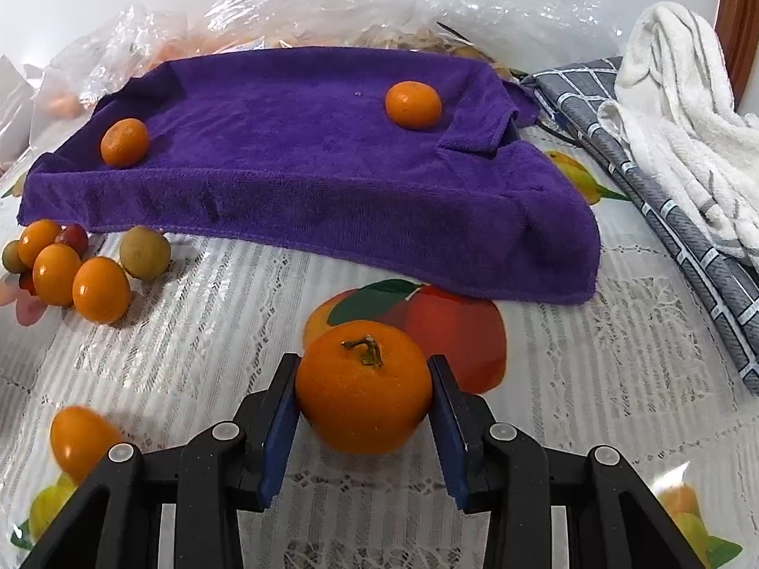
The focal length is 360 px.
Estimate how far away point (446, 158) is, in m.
0.205
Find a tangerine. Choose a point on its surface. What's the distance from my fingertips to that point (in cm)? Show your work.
Where the fingertips would meet: pixel (367, 371), depth ≈ 12.9 cm
Tangerine: pixel (363, 393), depth ≈ 9.0 cm
Ahead = object depth - fingertip depth = 9.0 - 12.9 = -3.9 cm
Right of the fingertips ≈ -0.2 cm
Down from the fingertips ≈ -0.5 cm
Straight-line distance = √(ahead² + right² + down²) = √((-3.9)² + (-0.2)² + (-0.5)²) = 3.9 cm
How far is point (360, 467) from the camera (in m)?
0.109
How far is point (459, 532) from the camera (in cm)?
9.3
